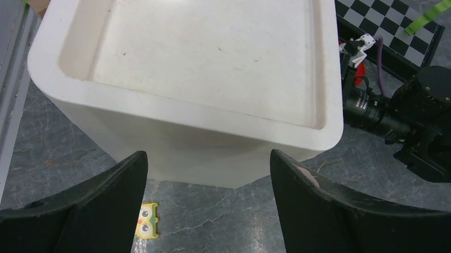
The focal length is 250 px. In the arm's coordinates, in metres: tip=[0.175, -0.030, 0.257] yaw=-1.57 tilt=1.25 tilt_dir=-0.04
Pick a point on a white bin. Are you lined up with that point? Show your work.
White bin: at (195, 81)
Where the gripper would land if lowered vertically: (188, 195)
Gap right in the picture ≈ -0.008 m (as if seen from straight overhead; perspective puts the point's pixel right of the landing spot)
Gap up in the picture ≈ 0.057 m
Picture right, in the arm's axes = (cos(yaw), sin(yaw)) = (cos(-1.57), sin(-1.57)) = (0.001, -1.000)
Picture up, in the arm's axes = (-sin(yaw), cos(yaw)) = (1.000, 0.001)
Move = gap right × picture right + gap up × picture up = -0.008 × (0.001, -1.000) + 0.057 × (1.000, 0.001) = (0.057, 0.008) m
Target = tip + move = (0.175, -0.030) + (0.057, 0.008) = (0.232, -0.022) m
Length of the move = √(0.057² + 0.008²) = 0.058 m
Lined up (within 0.02 m)? 0.058 ≥ 0.02, so no
